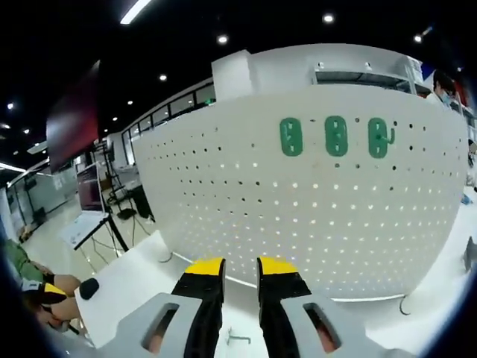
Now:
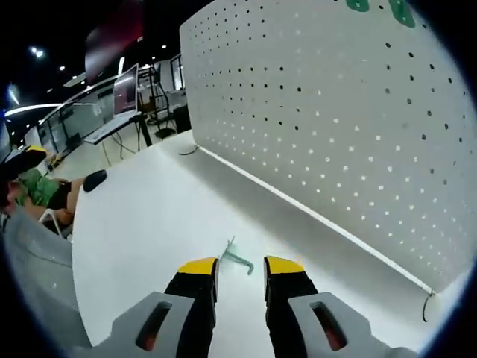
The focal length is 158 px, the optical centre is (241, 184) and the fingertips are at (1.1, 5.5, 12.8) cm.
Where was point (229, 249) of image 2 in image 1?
[231, 334]
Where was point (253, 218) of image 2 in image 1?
[241, 309]
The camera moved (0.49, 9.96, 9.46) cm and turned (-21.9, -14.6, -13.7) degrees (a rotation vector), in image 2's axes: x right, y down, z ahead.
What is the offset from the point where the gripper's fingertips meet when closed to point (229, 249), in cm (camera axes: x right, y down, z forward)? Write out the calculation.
Same point in image 1: (231, 334)
Lens distortion: too large to triangulate
Depth ≈ 19.6 cm
Right of the camera ≈ -1.5 cm
Down from the camera ≈ 8.7 cm
From the fingertips = (right, down, depth) - fingertips = (-1.5, 8.7, 19.6) - (1.1, 5.5, 12.8) = (-2.6, 3.2, 6.8) cm
Is that point where the fingertips would close? no
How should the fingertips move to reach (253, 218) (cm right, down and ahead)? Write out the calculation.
Same point in image 1: (241, 309)
Lens distortion: too large to triangulate
Depth ≈ 23.6 cm
Right of the camera ≈ 1.8 cm
Down from the camera ≈ 5.3 cm
From the fingertips = (right, down, depth) - fingertips = (1.8, 5.3, 23.6) - (1.1, 5.5, 12.8) = (0.7, -0.2, 10.8) cm
Is that point where the fingertips would close? no
